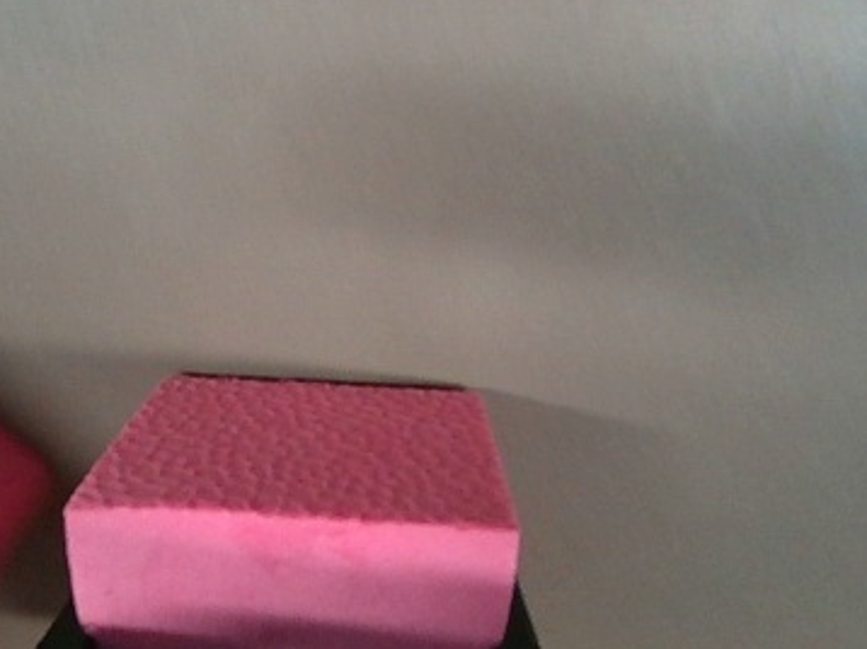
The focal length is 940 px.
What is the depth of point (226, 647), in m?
0.125
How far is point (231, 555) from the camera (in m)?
0.122
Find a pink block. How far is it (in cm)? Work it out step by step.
Location: (291, 548)
Opposite edges: (81, 617), (504, 617)
Span in pixels = 504 - 81 = 423 px
Real span: about 5.9 cm
Depth = focal length * real span / span in pixels = 940 * 5.9 / 423 = 13.1 cm
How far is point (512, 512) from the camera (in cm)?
12.7
